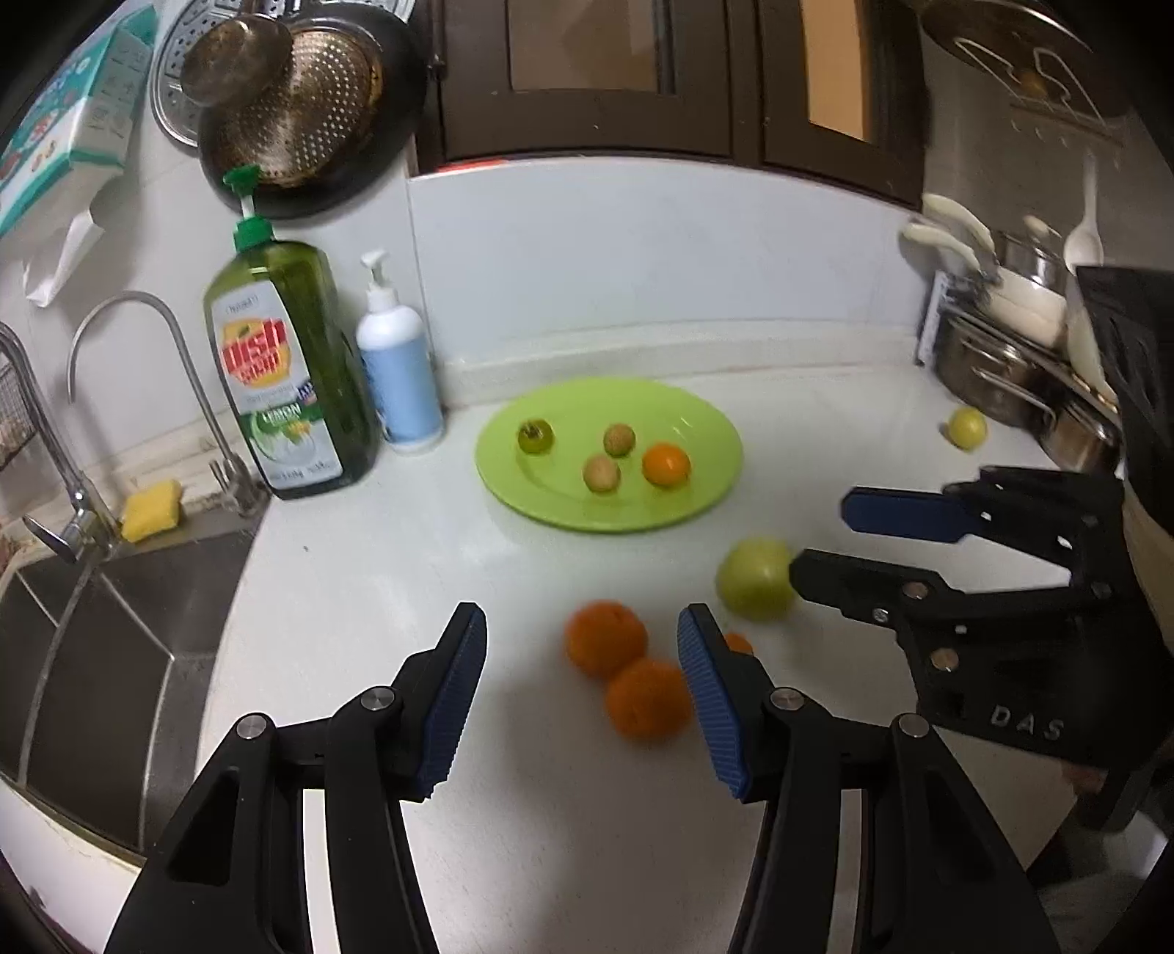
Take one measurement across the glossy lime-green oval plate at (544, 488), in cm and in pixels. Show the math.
True size ≈ 21.7 cm
Opposite edges: (475, 454), (742, 454)
Size in pixels = 742 − 475 = 267 px
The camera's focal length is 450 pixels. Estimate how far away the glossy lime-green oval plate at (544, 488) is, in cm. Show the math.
Depth = focal length × true size ÷ size in pixels = 450 × 21.7 ÷ 267 = 36.6 cm
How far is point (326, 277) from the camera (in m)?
0.293
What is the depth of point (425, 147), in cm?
34.7
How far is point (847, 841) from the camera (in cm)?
14.1
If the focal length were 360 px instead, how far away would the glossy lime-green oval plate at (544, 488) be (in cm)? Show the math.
Depth = focal length × true size ÷ size in pixels = 360 × 21.7 ÷ 267 = 29.3 cm
